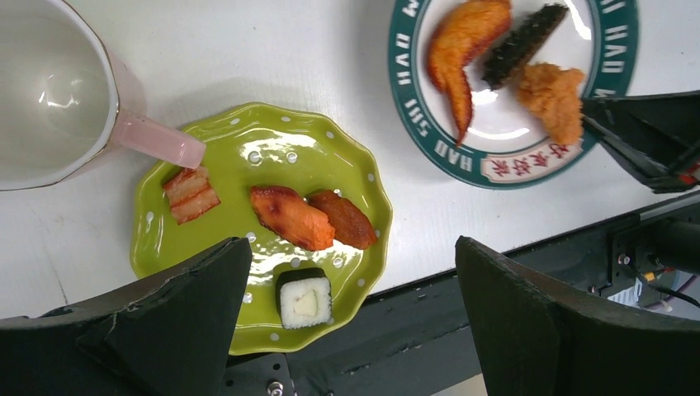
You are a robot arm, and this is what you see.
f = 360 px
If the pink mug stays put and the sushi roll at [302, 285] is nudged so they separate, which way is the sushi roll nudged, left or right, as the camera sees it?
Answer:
right
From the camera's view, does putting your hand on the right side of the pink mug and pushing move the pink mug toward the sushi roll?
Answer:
no
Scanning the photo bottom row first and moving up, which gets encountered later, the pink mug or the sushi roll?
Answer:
the pink mug
